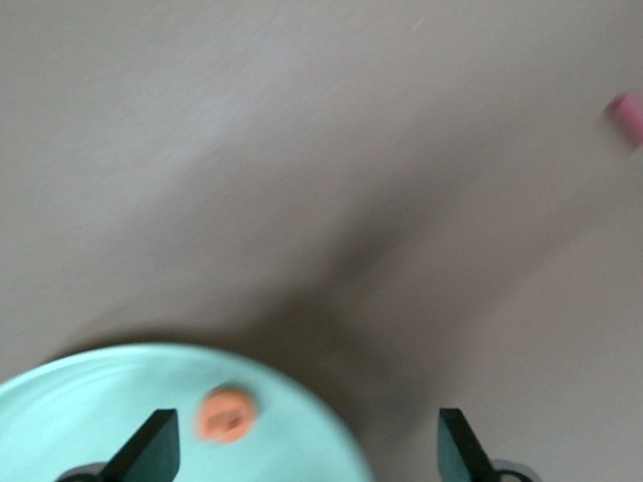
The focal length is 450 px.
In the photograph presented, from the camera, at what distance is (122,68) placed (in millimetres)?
184

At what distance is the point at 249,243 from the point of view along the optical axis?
0.661ft

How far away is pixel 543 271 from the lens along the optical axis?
0.731 ft

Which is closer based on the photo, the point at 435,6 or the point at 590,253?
the point at 435,6

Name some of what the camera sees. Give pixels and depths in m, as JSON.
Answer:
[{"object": "green plate", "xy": [311, 475], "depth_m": 0.209}]

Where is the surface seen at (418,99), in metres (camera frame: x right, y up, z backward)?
(0.044, 0.064, -0.202)

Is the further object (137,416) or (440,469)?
(137,416)

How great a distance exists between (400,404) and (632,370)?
135 millimetres

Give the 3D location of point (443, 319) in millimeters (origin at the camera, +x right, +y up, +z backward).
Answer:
(61, -39, -220)

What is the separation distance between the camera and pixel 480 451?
0.117 meters

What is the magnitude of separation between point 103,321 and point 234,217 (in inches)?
2.90

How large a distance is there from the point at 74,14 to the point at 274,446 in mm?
203

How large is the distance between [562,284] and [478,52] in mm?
124

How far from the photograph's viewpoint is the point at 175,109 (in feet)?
0.621

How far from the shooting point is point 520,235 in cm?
21.8

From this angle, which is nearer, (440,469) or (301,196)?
(440,469)

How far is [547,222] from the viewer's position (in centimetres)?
21.9

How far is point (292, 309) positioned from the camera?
20.8 centimetres
